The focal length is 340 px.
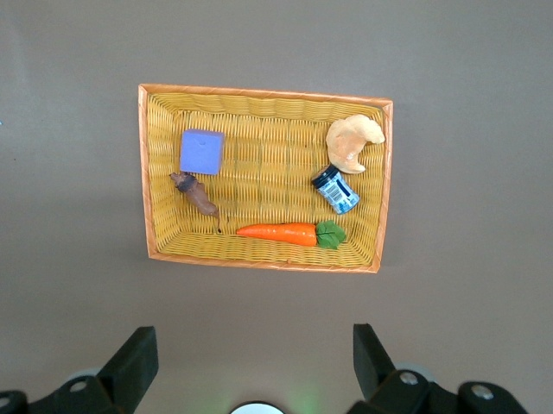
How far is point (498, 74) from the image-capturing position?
21.78 inches

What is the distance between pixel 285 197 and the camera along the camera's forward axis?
0.60 m

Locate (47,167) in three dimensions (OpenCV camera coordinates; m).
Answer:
(-0.415, -0.073, 0.594)

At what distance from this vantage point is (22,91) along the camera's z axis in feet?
1.87

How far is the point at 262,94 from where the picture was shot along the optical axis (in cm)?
50.3

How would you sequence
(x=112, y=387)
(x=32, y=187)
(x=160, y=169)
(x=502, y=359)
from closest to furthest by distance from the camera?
(x=112, y=387), (x=160, y=169), (x=32, y=187), (x=502, y=359)

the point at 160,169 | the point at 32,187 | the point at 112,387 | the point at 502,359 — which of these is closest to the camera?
the point at 112,387

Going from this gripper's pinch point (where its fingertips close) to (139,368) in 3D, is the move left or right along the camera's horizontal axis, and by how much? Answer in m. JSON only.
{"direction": "left", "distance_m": 0.044}

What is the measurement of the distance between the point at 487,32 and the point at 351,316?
1.783 feet

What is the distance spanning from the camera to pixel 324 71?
556 mm

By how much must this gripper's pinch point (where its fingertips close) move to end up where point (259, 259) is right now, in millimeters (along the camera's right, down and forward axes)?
(-21, 26, 402)

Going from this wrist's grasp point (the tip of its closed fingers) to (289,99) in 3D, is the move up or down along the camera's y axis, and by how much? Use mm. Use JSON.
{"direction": "up", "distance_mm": 226}

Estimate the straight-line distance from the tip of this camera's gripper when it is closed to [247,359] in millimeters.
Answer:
550

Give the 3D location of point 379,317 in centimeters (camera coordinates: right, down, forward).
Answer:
(19.4, 21.0, 63.9)

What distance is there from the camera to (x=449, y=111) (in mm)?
566

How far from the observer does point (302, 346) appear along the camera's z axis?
2.135 feet

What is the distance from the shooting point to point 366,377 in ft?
0.41

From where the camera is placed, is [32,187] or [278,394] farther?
[278,394]

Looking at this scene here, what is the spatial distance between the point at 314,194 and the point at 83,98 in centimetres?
43.3

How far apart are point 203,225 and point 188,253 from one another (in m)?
0.06

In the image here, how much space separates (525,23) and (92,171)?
2.532 ft

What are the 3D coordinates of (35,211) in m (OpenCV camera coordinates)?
(-0.446, 0.006, 0.609)

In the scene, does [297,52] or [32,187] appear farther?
[32,187]

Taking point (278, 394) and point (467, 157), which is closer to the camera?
point (467, 157)

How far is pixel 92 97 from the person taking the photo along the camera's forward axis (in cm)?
56.9

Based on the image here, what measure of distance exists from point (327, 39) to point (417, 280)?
45.9cm

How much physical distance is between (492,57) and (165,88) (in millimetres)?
529
